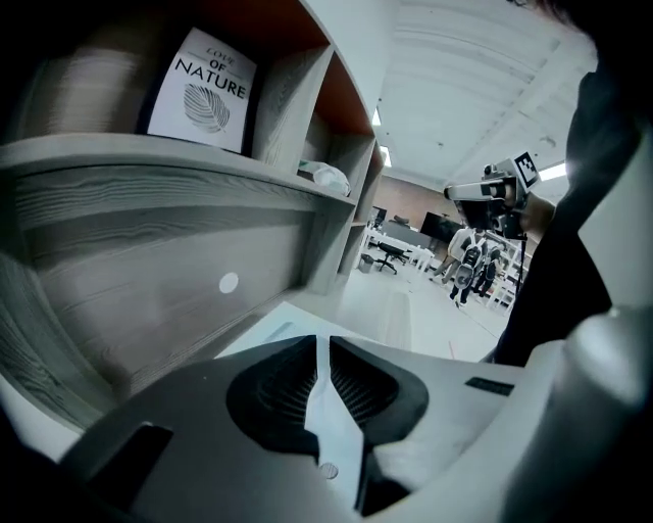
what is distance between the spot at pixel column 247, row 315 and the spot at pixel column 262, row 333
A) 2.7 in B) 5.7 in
B
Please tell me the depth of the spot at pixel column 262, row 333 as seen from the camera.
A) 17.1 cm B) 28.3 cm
B
